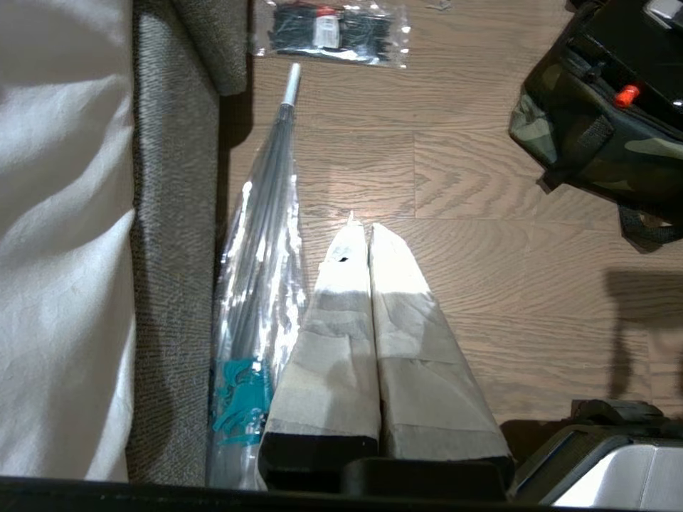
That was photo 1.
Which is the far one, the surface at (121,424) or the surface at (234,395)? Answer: The surface at (234,395), by depth.
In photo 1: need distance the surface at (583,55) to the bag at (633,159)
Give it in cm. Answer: The distance is about 14.2 centimeters.
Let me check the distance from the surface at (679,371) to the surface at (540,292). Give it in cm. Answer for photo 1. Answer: They're about 21.0 centimeters apart.
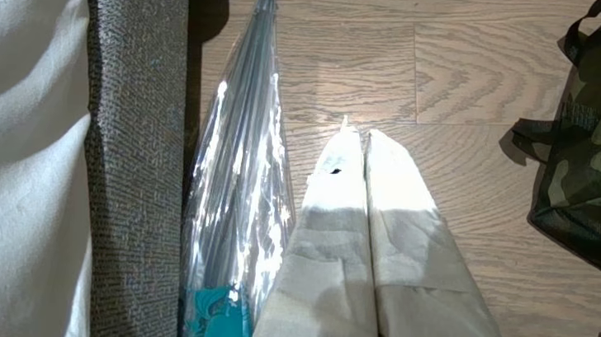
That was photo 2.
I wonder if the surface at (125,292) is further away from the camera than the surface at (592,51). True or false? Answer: false
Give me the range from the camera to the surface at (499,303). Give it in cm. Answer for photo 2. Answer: Approximately 61.9 centimeters.
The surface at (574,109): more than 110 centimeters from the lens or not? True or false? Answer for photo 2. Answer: false
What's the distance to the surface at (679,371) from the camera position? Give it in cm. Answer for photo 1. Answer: Maybe 63.7 centimeters.
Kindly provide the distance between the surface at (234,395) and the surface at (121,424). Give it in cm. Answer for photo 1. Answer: The distance is about 26.5 centimeters.
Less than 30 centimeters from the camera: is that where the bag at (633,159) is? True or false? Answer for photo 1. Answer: false
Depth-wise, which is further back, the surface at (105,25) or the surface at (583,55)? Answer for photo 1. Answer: Farther: the surface at (583,55)
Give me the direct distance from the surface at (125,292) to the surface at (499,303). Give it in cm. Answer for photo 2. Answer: Close to 43.7 centimeters.
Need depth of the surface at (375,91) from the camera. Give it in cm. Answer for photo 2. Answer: Looks like 66.4 centimeters.
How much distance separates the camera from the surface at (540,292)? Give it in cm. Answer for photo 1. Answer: 64.9 centimeters.
